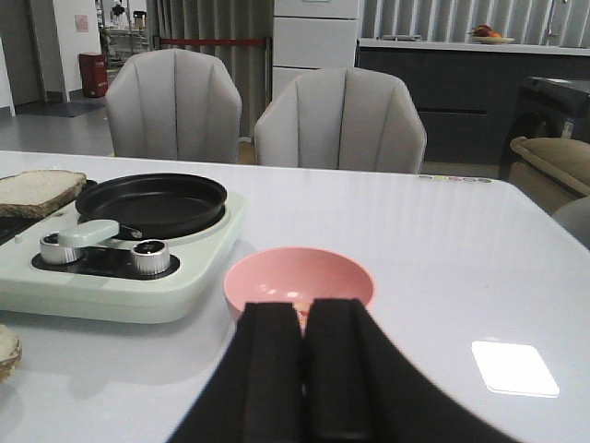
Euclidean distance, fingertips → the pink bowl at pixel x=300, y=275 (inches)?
12.9 inches.
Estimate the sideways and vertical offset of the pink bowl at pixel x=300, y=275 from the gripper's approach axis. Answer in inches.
0.1 inches to the right and 5.6 inches down.
